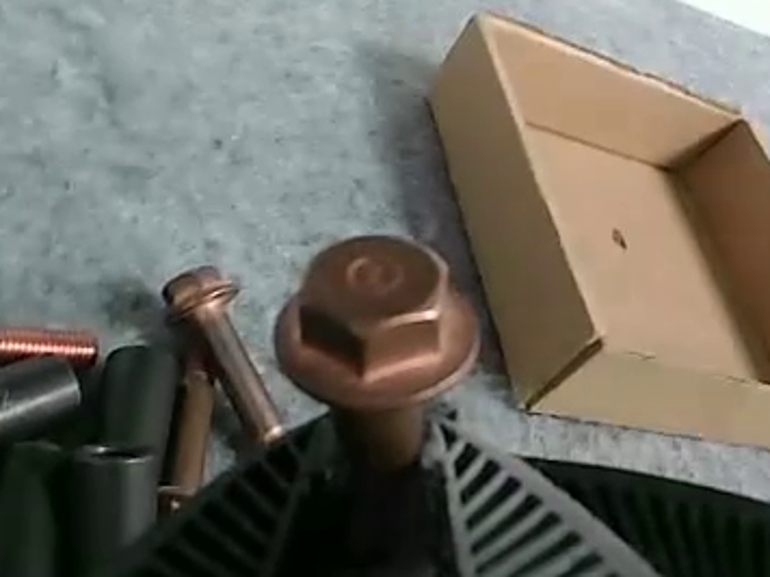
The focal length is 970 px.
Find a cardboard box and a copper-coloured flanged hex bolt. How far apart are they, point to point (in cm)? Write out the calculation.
Cardboard box: pixel (669, 294), depth ≈ 38.5 cm
Copper-coloured flanged hex bolt: pixel (375, 331), depth ≈ 9.3 cm
Gap in the image plane ≈ 11.3 cm
Depth gap = 38.5 − 9.3 = 29.2 cm
Distance = √(gap in the image plane² + depth gap²) = √(11.3² + 29.2²) = 31.3 cm
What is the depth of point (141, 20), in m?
0.32
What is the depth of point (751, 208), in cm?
42.1
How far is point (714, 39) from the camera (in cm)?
58.2
